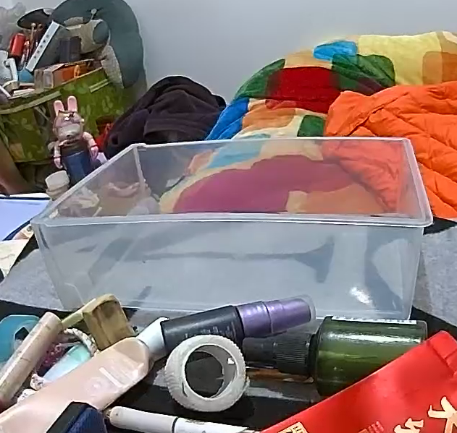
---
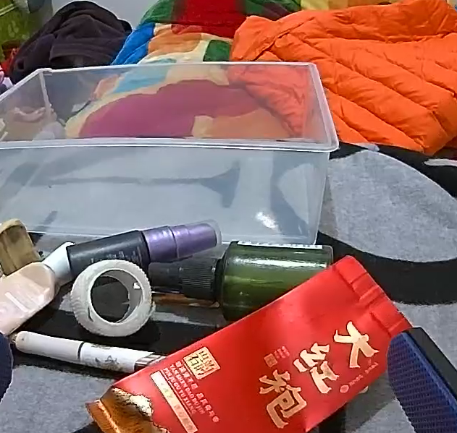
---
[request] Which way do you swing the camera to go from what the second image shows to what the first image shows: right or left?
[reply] left
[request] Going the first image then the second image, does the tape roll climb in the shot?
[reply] yes
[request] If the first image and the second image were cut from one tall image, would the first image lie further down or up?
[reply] up
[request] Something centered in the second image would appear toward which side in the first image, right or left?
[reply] right
